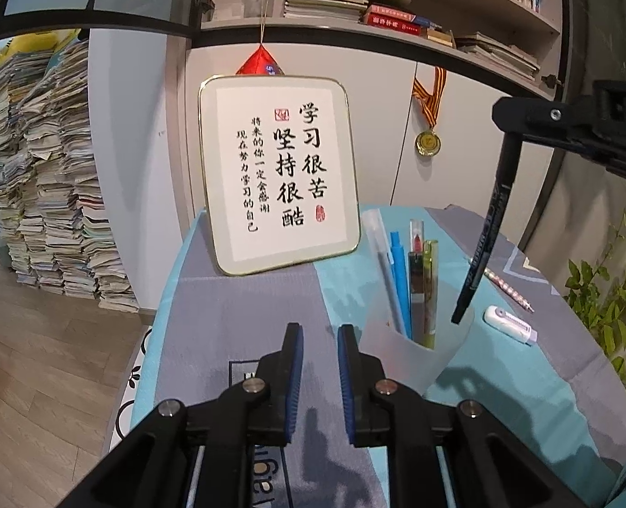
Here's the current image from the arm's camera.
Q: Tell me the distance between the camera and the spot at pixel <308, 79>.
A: about 31.1 centimeters
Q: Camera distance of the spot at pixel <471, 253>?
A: about 40.5 centimeters
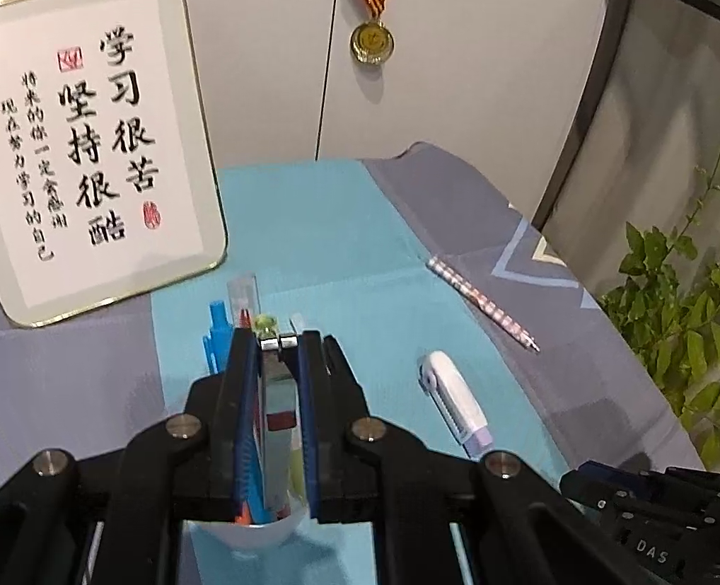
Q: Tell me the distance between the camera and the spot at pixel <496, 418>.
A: about 30.0 centimeters
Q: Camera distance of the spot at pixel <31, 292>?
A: about 24.9 centimeters
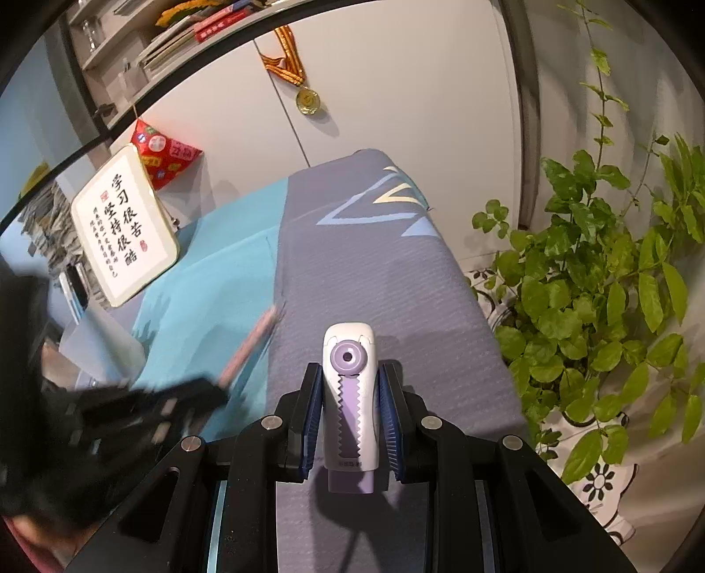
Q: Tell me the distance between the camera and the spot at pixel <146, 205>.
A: about 32.5 centimeters
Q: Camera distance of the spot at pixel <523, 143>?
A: about 50.6 centimeters
